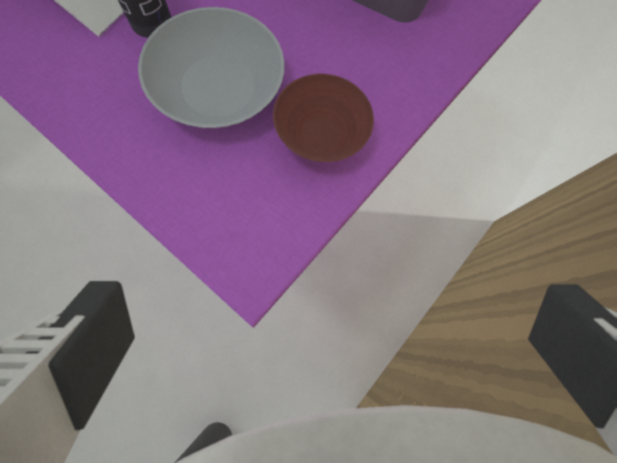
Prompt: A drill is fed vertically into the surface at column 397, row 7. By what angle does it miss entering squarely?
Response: 90 degrees

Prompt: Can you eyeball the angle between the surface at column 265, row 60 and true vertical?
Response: 44 degrees

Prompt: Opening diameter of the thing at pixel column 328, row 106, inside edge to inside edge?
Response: 3.7in

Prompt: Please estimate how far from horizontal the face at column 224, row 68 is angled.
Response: 0 degrees

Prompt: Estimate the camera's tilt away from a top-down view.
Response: 16 degrees

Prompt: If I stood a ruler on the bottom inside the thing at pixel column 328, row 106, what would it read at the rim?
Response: 1.2in

